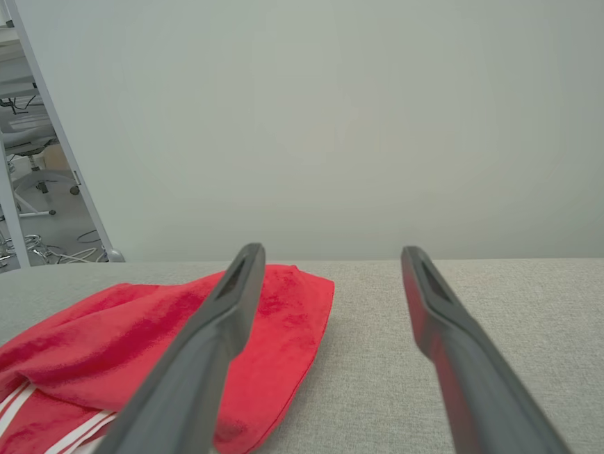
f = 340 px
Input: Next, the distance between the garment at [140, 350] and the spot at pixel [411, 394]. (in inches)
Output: About 8.8 in
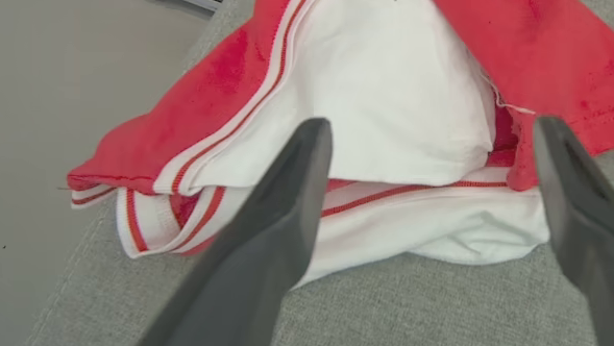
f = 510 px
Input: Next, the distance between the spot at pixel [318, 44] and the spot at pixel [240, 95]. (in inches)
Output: About 1.6 in
